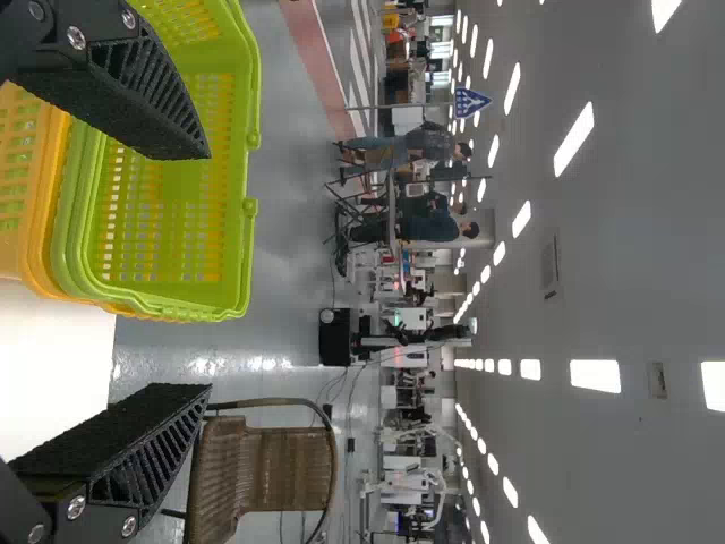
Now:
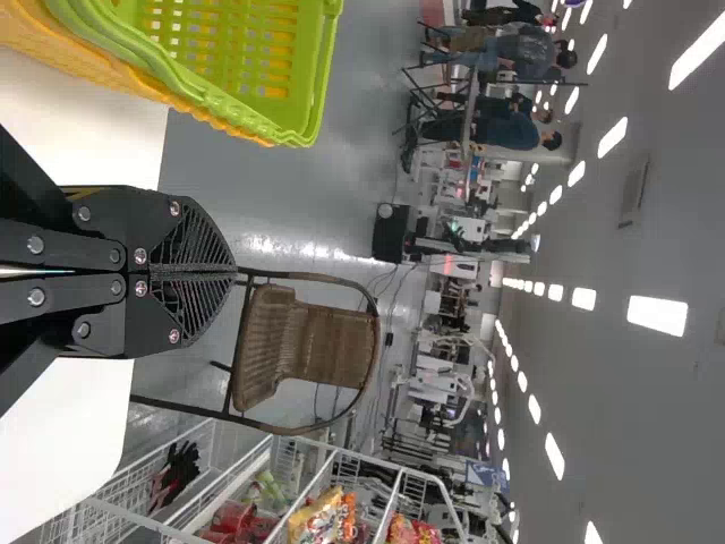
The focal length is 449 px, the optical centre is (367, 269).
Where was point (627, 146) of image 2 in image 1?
[534, 226]
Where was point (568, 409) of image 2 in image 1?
[541, 486]
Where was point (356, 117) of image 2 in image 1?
[287, 234]
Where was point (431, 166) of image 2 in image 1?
[365, 265]
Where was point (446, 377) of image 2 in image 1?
[416, 475]
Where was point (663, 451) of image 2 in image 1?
[636, 513]
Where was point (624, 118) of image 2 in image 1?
[527, 201]
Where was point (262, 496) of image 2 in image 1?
out of view
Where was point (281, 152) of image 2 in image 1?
hidden
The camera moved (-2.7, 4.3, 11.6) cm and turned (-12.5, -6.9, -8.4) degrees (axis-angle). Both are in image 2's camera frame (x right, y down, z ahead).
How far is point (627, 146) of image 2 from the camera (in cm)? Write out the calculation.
In image 1: (534, 226)
Lens distortion: small
With the camera's turn undone = (534, 226) rotated by (12.5, 6.9, 8.4) degrees = (620, 150)
Shift in x = 620 - 627 = -7 px, too small to triangulate
Depth by eye ≈ 566.7 cm
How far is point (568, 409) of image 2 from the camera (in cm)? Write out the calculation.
In image 1: (541, 486)
Lens distortion: small
With the camera's turn undone = (541, 486) rotated by (12.5, 6.9, 8.4) degrees = (562, 408)
Shift in x = 562 - 568 = -6 px, too small to triangulate
Depth by eye ≈ 624.3 cm
